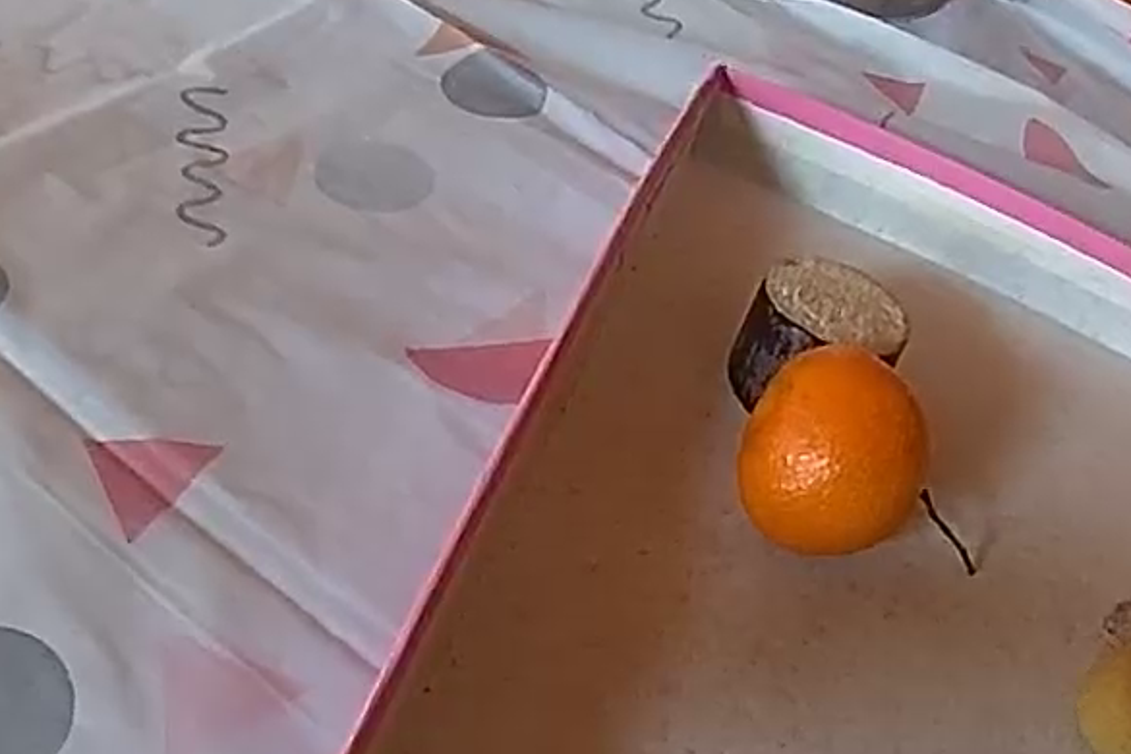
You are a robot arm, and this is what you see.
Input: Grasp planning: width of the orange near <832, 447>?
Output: ~3.6 cm
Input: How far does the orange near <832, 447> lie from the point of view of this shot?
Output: ~21.3 cm
